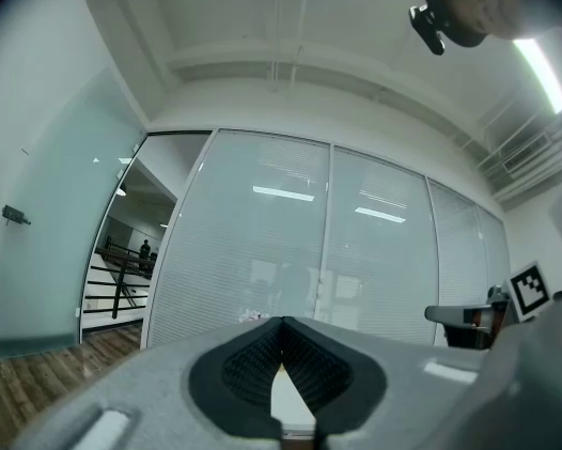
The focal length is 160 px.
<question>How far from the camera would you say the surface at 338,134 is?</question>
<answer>Roughly 141.5 cm from the viewpoint.</answer>
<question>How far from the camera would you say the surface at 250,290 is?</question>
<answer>Roughly 93.0 cm from the viewpoint.</answer>
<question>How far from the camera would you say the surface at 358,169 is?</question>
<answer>Roughly 129.4 cm from the viewpoint.</answer>
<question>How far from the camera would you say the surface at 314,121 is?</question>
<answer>Roughly 146.4 cm from the viewpoint.</answer>
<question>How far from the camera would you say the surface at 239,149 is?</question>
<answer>Roughly 130.1 cm from the viewpoint.</answer>
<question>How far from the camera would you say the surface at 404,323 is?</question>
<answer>Roughly 85.6 cm from the viewpoint.</answer>
